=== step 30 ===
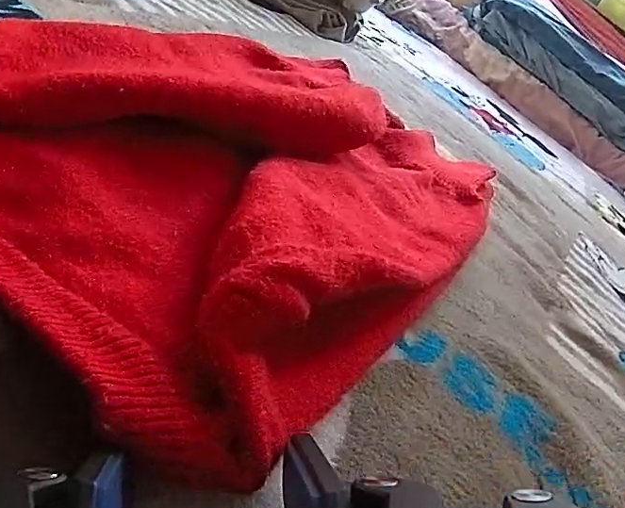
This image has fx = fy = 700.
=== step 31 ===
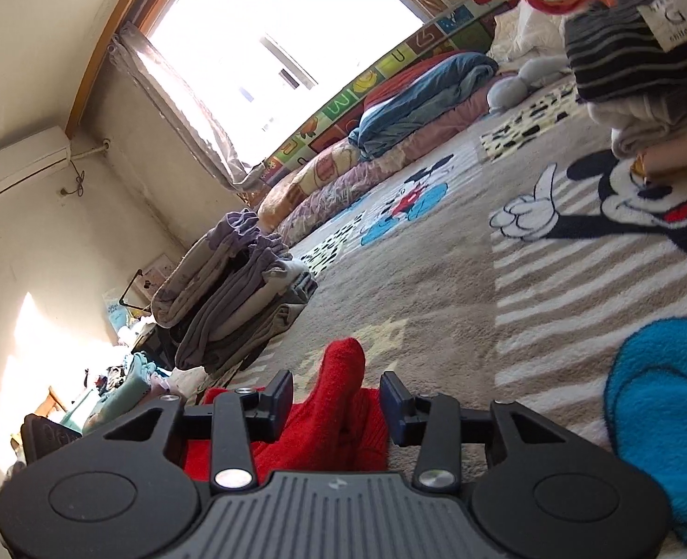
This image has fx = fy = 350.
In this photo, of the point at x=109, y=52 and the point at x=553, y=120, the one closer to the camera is the point at x=553, y=120.
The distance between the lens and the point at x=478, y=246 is 29.1 cm.
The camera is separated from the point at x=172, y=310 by 57.3 cm.
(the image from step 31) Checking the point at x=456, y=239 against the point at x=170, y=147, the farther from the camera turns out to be the point at x=170, y=147.
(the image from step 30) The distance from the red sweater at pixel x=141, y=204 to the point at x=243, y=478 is 10.2 cm.
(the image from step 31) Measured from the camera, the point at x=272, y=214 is 148.4 cm away.
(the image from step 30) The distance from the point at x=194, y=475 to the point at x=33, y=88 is 13.6 cm.
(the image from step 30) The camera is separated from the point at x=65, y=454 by 14.7 cm.
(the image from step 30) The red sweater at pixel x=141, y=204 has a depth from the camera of 21.9 cm.
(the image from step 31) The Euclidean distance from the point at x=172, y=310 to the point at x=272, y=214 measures 97.2 cm.
